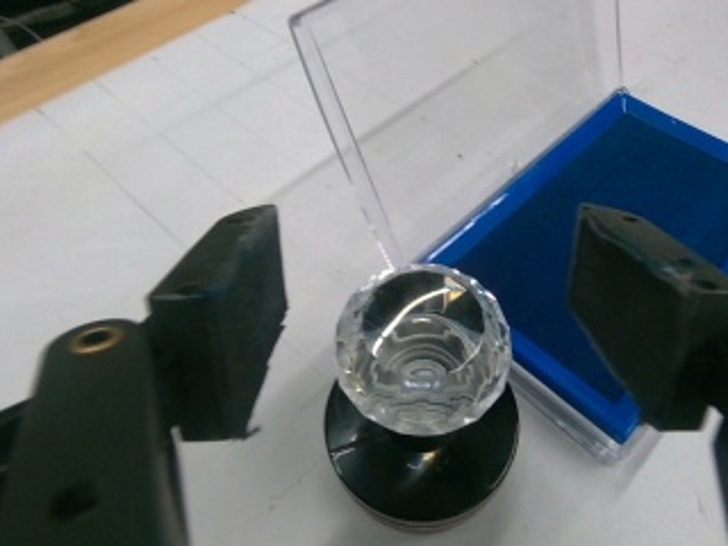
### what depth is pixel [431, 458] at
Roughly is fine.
about 124 millimetres

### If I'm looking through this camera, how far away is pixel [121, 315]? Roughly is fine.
about 185 millimetres

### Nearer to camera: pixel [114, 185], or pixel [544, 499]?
pixel [544, 499]

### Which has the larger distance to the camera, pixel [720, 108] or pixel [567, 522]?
pixel [720, 108]

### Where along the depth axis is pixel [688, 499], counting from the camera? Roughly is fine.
about 132 millimetres

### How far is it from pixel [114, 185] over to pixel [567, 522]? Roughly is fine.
about 218 millimetres

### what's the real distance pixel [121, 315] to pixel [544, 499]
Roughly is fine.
about 155 millimetres

